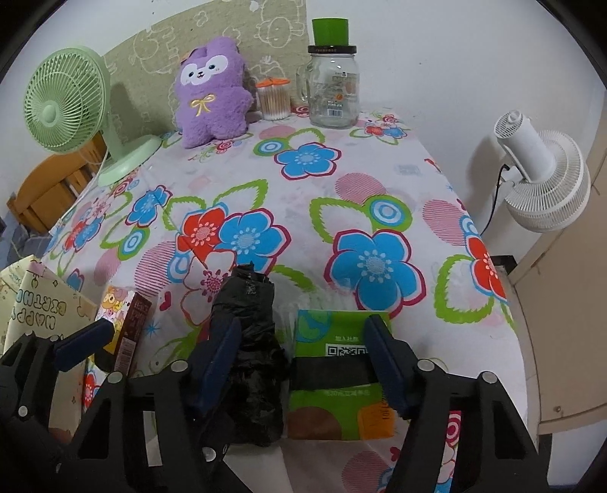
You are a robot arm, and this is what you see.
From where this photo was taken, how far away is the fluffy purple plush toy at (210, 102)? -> Approximately 11.7 inches.
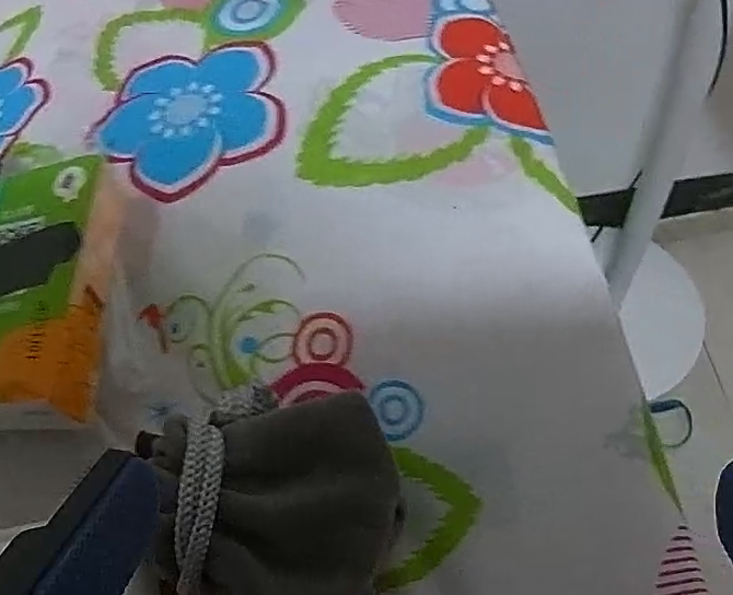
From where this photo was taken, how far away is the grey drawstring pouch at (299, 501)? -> Approximately 5.3 inches.
